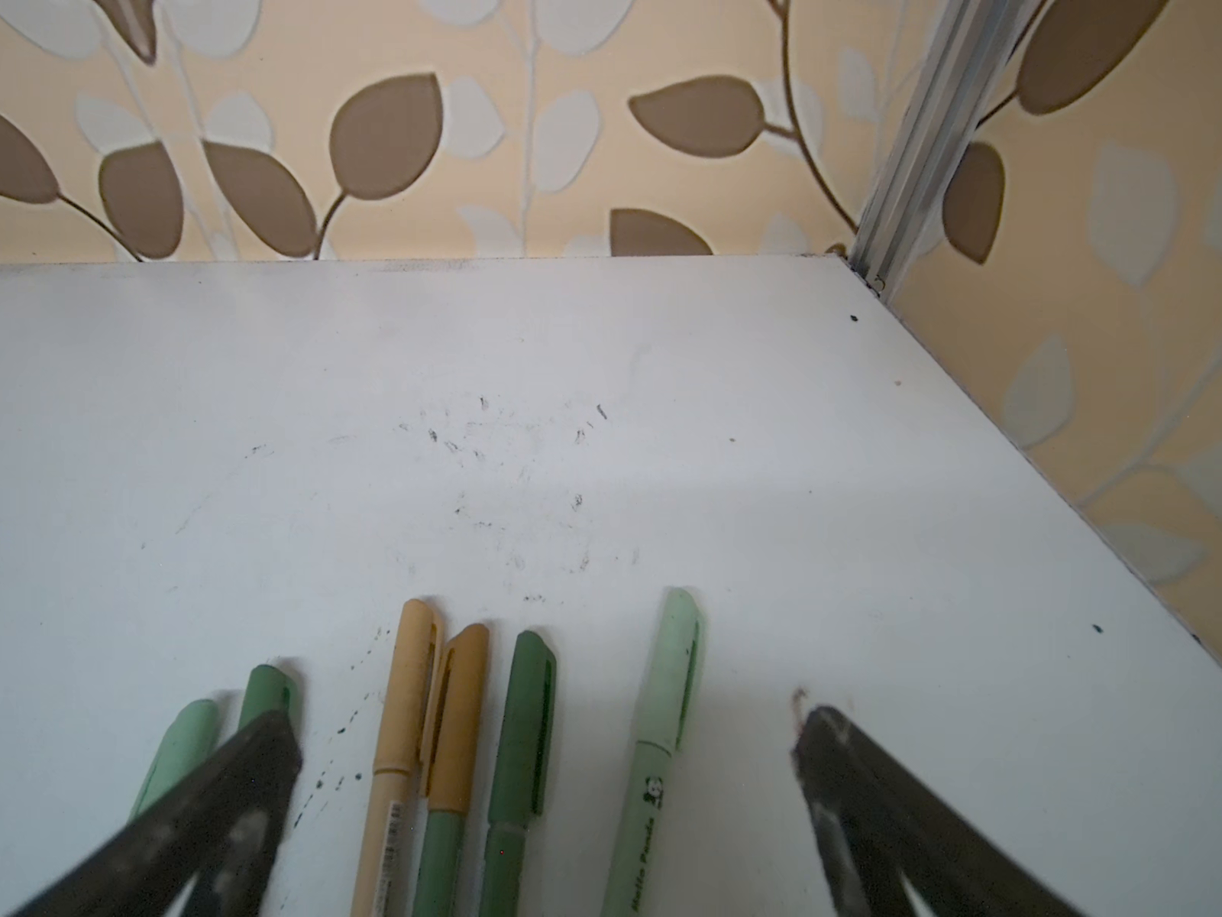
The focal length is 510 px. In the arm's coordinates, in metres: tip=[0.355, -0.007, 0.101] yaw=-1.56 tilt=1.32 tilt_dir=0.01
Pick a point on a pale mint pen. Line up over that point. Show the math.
Pale mint pen: at (664, 701)
Going straight down, the gripper lands at: (539, 865)
Gap right in the image ≈ 0.043 m
Gap up in the image ≈ 0.041 m
Image right, in the arm's axes = (cos(yaw), sin(yaw)) = (cos(-1.56), sin(-1.56)) = (0.011, -1.000)
Image up, in the arm's axes = (-sin(yaw), cos(yaw)) = (1.000, 0.011)
Move = gap right × image right + gap up × image up = 0.043 × (0.011, -1.000) + 0.041 × (1.000, 0.011) = (0.041, -0.043) m
Goal = tip + move = (0.355, -0.007) + (0.041, -0.043) = (0.396, -0.050) m
Length of the move = √(0.041² + (-0.043)²) = 0.059 m
Lined up to begin with (within 0.02 m)? 0.059 ≥ 0.02, so no
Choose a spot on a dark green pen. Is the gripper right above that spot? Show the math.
Dark green pen: at (516, 800)
Going straight down, the gripper lands at: (539, 865)
Gap right in the image ≈ -0.007 m
Gap up in the image ≈ 0.013 m
Image right, in the arm's axes = (cos(yaw), sin(yaw)) = (cos(-1.56), sin(-1.56)) = (0.011, -1.000)
Image up, in the arm's axes = (-sin(yaw), cos(yaw)) = (1.000, 0.011)
Move = gap right × image right + gap up × image up = -0.007 × (0.011, -1.000) + 0.013 × (1.000, 0.011) = (0.013, 0.007) m
Goal = tip + move = (0.355, -0.007) + (0.013, 0.007) = (0.368, 0.000) m
Length of the move = √(0.013² + 0.007²) = 0.015 m
Lined up (within 0.02 m)? 0.015 < 0.02, so yes
